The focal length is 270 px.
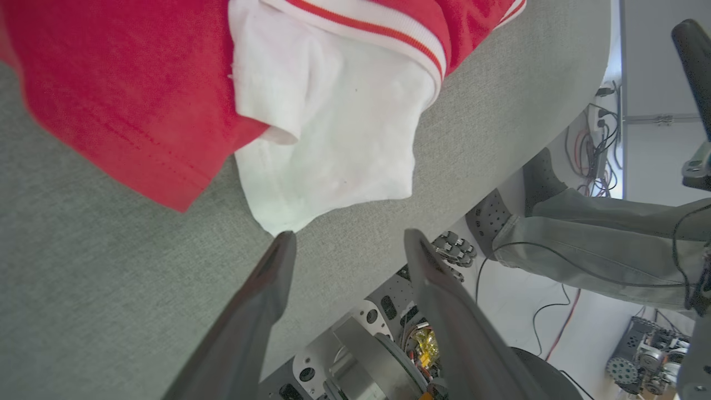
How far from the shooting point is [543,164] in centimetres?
80.0

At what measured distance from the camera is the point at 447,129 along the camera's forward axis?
22.5 cm

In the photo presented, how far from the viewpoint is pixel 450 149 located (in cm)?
23.2

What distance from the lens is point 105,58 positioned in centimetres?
8.6

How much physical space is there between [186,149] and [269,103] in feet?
0.121

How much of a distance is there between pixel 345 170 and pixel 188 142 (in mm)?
68

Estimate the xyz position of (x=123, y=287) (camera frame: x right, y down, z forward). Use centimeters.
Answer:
(-10.8, 3.5, 12.2)

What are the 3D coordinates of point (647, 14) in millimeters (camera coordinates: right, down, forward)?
(1020, -694, 865)

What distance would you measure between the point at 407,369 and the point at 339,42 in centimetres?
40.7

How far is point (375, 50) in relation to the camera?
12.4cm

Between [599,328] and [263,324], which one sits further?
[599,328]

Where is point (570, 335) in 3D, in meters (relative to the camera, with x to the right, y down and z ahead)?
(0.936, 0.537, 1.147)

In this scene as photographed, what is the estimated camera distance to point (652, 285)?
53.3cm

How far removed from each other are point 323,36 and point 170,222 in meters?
0.112

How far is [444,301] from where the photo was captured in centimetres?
7.2

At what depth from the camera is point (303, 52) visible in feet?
0.381

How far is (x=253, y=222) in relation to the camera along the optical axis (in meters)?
0.150

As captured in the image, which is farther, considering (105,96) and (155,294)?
(155,294)

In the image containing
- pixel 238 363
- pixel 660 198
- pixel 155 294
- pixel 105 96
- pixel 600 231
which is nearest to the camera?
pixel 238 363

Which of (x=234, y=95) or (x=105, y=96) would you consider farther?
(x=234, y=95)

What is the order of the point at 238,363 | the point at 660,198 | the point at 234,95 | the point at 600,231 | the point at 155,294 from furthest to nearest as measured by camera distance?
the point at 660,198 > the point at 600,231 > the point at 155,294 > the point at 234,95 > the point at 238,363

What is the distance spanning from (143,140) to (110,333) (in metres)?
0.096

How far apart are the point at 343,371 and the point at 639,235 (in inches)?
26.46
